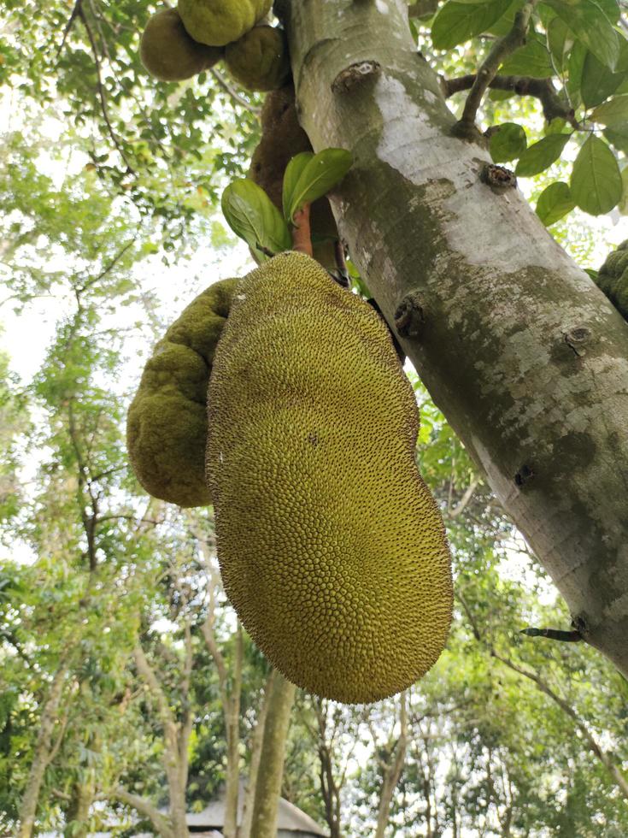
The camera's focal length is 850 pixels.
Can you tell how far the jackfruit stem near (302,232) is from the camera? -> The distance between the camera and the jackfruit stem near (302,232) comes out to 110.3 centimeters.
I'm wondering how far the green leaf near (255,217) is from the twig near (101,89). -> Taking depth into account, the twig near (101,89) and the green leaf near (255,217) are 112.8 centimeters apart.
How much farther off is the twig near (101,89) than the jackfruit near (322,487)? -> Subtracting the depth of the jackfruit near (322,487) from that of the twig near (101,89) gives 125.9 centimeters.
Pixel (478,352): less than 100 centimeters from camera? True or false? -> true
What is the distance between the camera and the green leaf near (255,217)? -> The distance from the camera to the green leaf near (255,217) is 108.1 centimeters.
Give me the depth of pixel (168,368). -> Relative to the camera, pixel (168,368) sits at a depth of 102.4 centimeters.
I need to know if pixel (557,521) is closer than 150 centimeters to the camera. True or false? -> true
